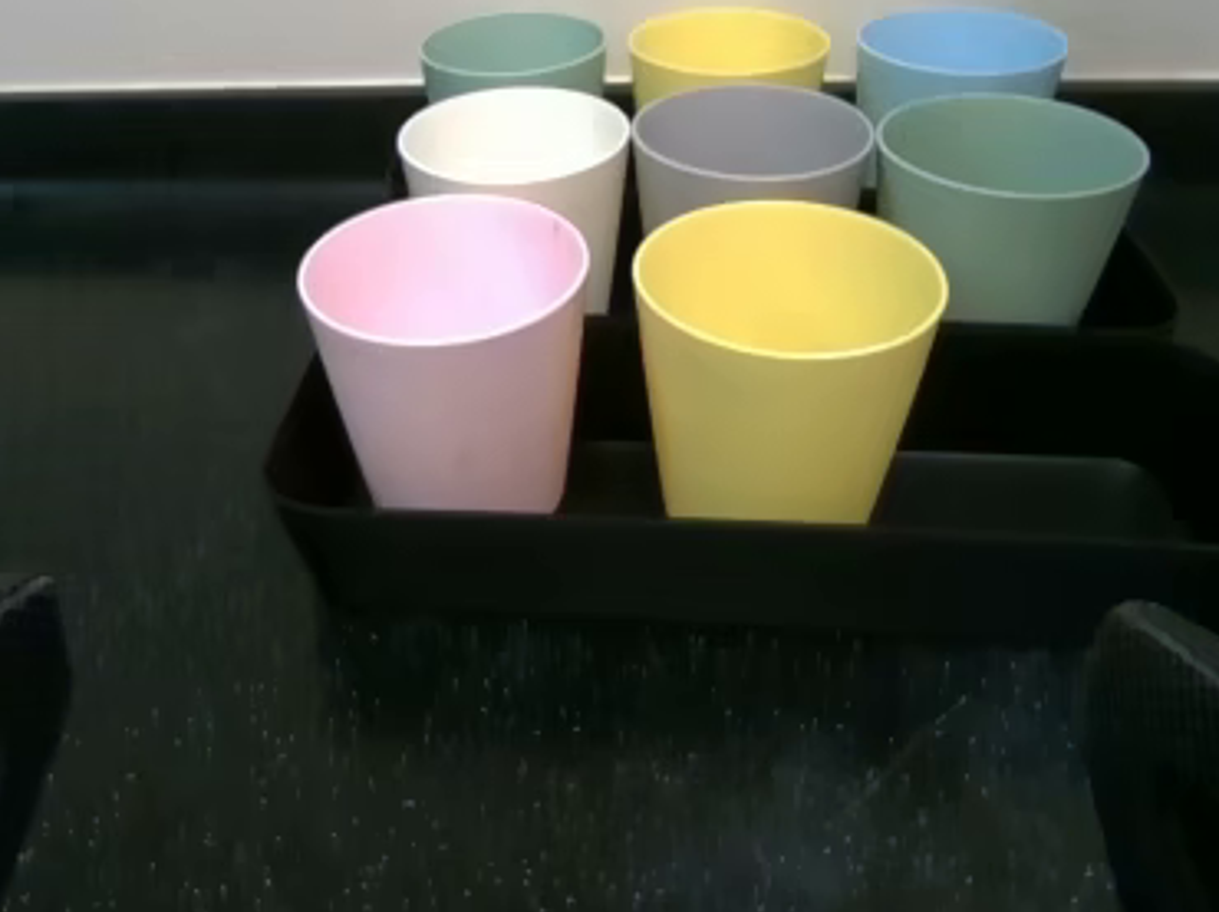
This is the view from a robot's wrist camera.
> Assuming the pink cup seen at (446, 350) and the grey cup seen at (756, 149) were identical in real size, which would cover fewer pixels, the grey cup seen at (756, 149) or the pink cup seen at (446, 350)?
The grey cup
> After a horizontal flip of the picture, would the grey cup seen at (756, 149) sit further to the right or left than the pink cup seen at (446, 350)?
Left
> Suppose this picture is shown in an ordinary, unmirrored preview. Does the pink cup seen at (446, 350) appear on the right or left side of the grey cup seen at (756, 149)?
Left
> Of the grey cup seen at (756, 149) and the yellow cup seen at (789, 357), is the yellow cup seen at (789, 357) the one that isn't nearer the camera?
No
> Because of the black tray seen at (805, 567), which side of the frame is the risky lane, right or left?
Right
